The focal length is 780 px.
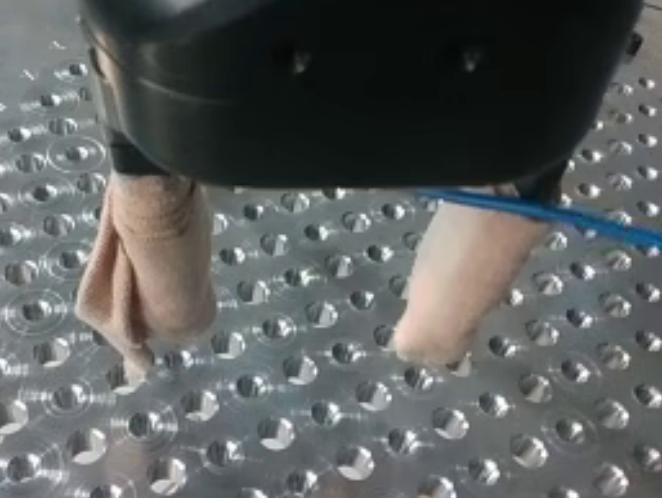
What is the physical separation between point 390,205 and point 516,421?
0.265ft

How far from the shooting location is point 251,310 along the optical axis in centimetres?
21.4

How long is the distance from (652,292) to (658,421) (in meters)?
0.049

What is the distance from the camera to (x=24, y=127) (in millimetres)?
247

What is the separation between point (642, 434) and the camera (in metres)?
0.210

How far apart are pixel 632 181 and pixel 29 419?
0.214m

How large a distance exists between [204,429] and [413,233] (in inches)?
3.75

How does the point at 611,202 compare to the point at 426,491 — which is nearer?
the point at 426,491

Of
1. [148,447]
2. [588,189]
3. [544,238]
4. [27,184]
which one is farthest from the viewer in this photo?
[588,189]

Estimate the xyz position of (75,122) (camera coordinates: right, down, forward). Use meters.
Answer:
(-0.084, -0.042, 0.254)

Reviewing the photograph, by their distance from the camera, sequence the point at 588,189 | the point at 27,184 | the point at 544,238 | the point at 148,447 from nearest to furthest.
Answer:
1. the point at 148,447
2. the point at 27,184
3. the point at 544,238
4. the point at 588,189

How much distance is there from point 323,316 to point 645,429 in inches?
3.50

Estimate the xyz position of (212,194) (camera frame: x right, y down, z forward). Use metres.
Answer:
(-0.037, -0.017, 0.241)

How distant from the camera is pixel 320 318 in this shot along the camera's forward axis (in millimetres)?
217

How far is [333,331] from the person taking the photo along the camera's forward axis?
21.5 centimetres

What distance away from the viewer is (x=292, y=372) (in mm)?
203

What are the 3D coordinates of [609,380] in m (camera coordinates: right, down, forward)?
(0.076, 0.036, 0.221)

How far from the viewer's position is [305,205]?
0.246m

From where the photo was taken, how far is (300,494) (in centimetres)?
18.1

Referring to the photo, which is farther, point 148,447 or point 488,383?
point 488,383

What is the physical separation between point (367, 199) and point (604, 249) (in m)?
0.077

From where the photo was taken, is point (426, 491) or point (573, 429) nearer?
point (426, 491)

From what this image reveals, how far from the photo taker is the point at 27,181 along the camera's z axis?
0.760ft
